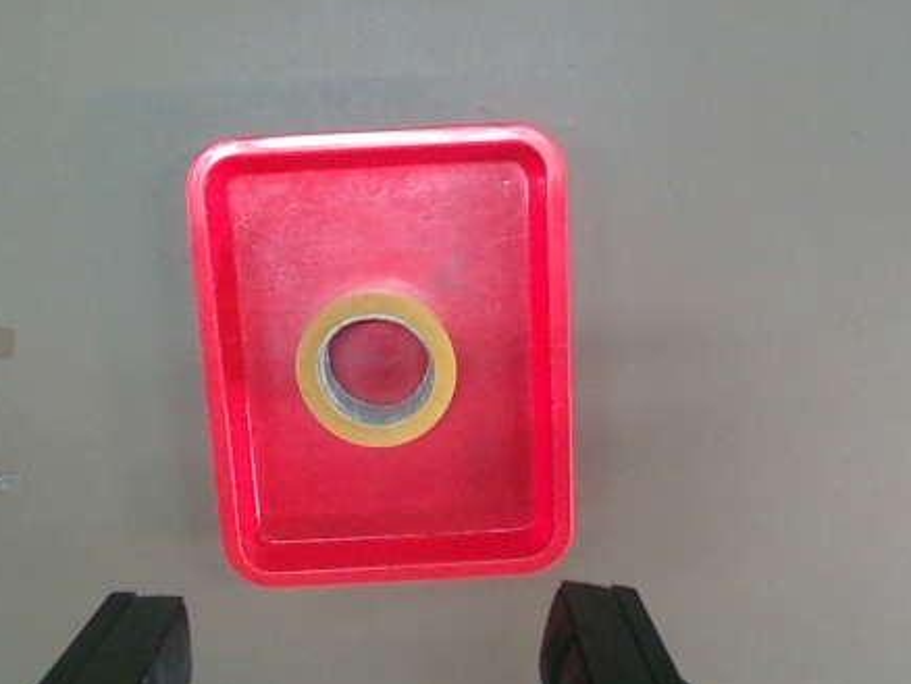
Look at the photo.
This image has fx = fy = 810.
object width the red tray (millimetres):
264
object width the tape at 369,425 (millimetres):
114
